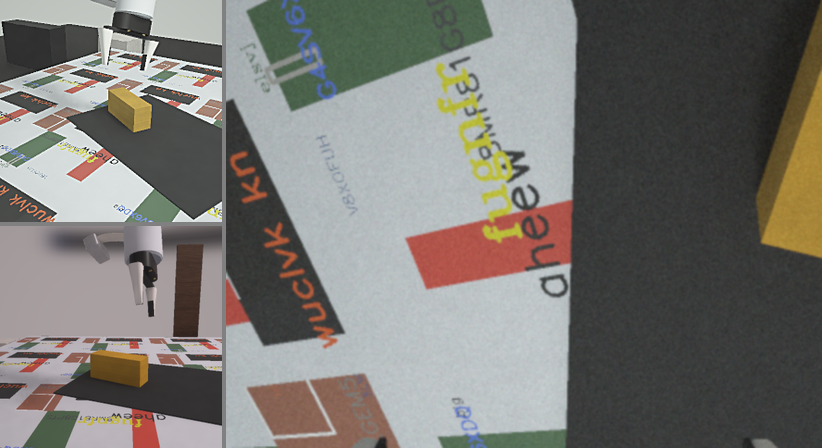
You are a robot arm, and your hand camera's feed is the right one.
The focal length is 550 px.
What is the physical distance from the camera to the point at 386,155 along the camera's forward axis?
292 millimetres

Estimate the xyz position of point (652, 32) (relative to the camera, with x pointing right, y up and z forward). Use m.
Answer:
(0.052, 0.077, 0.227)

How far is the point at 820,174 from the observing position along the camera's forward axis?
0.571 feet

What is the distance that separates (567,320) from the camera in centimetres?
28.9

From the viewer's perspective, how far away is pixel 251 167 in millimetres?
325

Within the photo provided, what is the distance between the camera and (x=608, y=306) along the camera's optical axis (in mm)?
275

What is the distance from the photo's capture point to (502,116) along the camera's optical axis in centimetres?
26.4

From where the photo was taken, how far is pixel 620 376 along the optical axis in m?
0.287

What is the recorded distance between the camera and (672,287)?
0.260 meters

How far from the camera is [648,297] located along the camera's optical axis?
0.873ft

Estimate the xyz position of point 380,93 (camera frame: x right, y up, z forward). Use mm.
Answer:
(-71, 63, 281)
